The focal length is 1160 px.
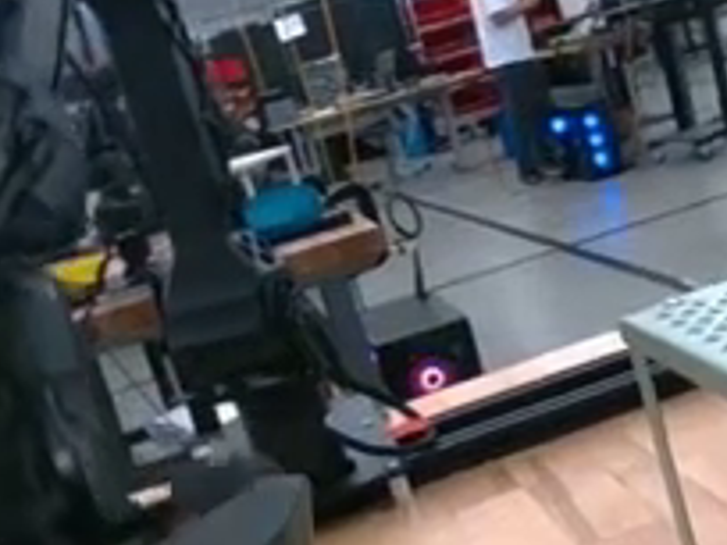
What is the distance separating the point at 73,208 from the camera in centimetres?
49.9

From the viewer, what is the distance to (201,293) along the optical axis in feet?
2.347

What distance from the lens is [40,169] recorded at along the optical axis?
19.65 inches

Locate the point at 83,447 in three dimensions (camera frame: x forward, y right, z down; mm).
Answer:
(463, -108, 69)

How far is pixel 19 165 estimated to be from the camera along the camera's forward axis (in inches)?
19.61

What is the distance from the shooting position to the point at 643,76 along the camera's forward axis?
5.375 metres

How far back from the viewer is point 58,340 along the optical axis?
48.6cm

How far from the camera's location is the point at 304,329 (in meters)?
0.729

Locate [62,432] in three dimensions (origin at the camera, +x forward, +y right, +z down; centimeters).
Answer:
(46.2, -11.6, 6.3)

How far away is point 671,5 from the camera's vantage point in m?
5.166

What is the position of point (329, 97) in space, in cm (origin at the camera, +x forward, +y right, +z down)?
(518.8, -13.4, -76.6)

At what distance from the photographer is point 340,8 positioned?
203.68 inches
